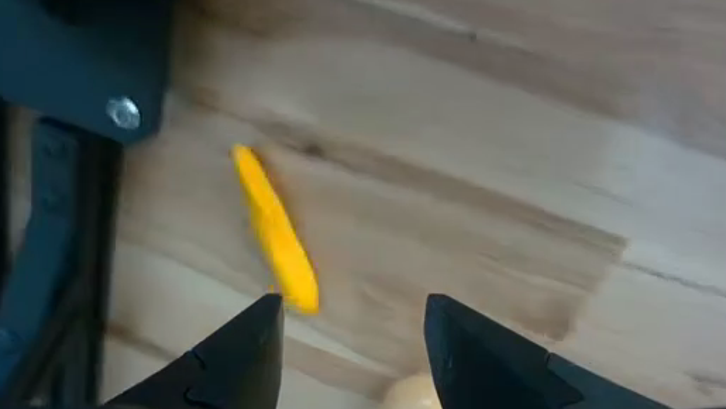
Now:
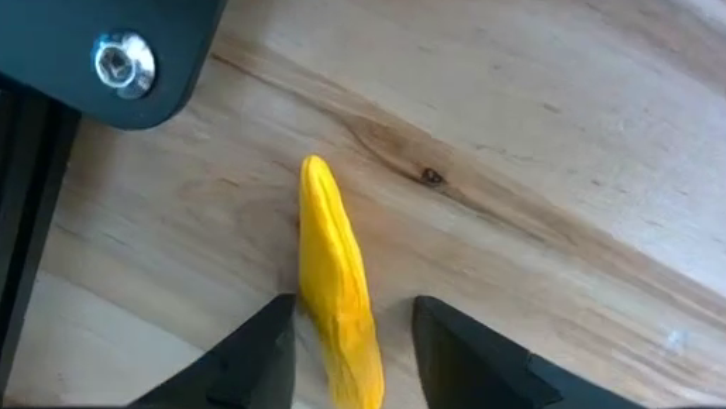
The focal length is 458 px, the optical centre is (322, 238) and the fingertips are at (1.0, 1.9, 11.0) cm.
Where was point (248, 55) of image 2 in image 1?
[199, 95]
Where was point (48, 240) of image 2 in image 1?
[119, 217]
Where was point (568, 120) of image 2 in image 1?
[388, 103]
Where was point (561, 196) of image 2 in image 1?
[397, 150]
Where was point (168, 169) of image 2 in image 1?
[171, 166]
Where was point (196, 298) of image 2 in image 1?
[207, 246]
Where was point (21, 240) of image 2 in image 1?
[102, 217]
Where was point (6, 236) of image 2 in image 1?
[91, 215]
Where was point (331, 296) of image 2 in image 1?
[272, 240]
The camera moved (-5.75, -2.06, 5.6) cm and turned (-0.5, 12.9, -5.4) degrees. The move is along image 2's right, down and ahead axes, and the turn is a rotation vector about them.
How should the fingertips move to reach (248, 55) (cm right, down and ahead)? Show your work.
Match in image 1: (199, 95)
Lens distortion: small
With the camera's turn undone = (199, 95) rotated by (0.5, -12.9, 5.4) degrees = (95, 60)
Parallax in x = 95 - 248 = -153 px
Pixels from centre = 95 - 322 = -227 px
Depth = (focal length × move right - pixels from centre × move ahead) / parallax = (458 × (-5.75) - (-227) × 5.6) / (-153) = (-2633.5 - (-1271.2)) / (-153) = -1362.3 / (-153) = 8.9 cm
Right of the camera = (x - centre x) × depth / focal length = (248 - 322) × 8.9 / 458 = -1.4 cm
Down from the camera = (y - centre y) × depth / focal length = (55 - 238) × 8.9 / 458 = -3.6 cm
From the fingertips = (right, down, depth) - fingertips = (-1.4, -3.6, 8.9) - (1.0, 1.9, 11.0) = (-2.4, -5.5, -2.1) cm
If I closed now, would that point be between the fingertips? no
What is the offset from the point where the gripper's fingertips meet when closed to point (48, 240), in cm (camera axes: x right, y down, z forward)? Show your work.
Match in image 1: (119, 217)
Lens distortion: small
With the camera's turn undone = (119, 217) rotated by (0.5, -12.9, 5.4) degrees = (-17, 183)
Parallax in x = -17 - 48 = -65 px
Pixels from centre = -17 - 322 = -339 px
Depth = (focal length × move right - pixels from centre × move ahead) / parallax = (458 × (-5.75) - (-339) × 5.6) / (-65) = (-2633.5 - (-1898.4)) / (-65) = -735.1 / (-65) = 11.3 cm
Right of the camera = (x - centre x) × depth / focal length = (48 - 322) × 11.3 / 458 = -6.8 cm
Down from the camera = (y - centre y) × depth / focal length = (240 - 238) × 11.3 / 458 = 0.0 cm
From the fingertips = (right, down, depth) - fingertips = (-6.8, 0.0, 11.3) - (1.0, 1.9, 11.0) = (-7.8, -1.9, 0.3) cm
If I closed now, would that point be between the fingertips? no
